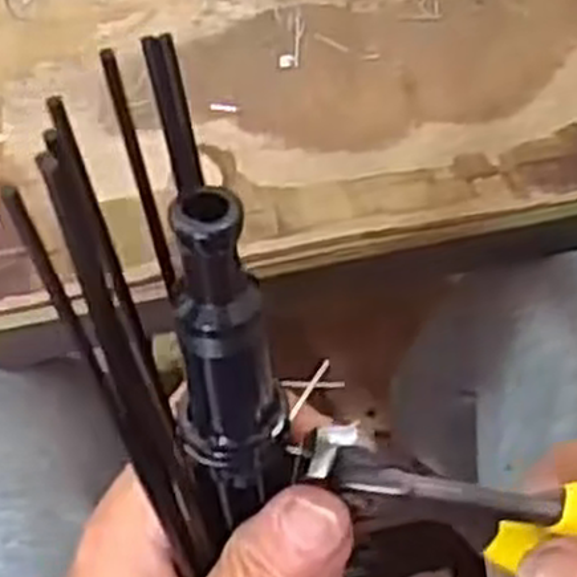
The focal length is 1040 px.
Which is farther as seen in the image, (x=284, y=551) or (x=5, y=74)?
(x=5, y=74)

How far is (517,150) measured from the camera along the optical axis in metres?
0.410

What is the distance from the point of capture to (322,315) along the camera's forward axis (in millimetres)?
1070

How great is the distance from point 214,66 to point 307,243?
0.087 metres

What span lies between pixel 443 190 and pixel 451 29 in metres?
0.078

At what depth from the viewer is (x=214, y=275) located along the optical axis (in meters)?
0.198

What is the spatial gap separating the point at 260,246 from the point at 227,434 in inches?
7.18

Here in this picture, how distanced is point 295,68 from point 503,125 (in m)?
0.090

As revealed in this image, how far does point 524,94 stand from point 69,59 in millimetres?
188

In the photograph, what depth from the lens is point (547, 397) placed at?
0.442 m

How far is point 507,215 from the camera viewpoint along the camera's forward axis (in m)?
0.402

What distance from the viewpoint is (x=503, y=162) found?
1.342 feet

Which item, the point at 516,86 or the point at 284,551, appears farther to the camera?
the point at 516,86

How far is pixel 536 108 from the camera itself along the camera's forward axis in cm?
41.9

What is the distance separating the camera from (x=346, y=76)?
431mm

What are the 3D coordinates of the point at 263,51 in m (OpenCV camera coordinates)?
(-0.010, -0.099, 0.438)

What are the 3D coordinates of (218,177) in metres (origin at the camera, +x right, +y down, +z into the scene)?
(-0.027, -0.044, 0.410)

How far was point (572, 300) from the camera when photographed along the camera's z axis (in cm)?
43.7

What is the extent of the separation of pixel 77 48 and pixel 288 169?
0.104 m

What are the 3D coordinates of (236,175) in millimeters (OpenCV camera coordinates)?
(-20, -44, 412)
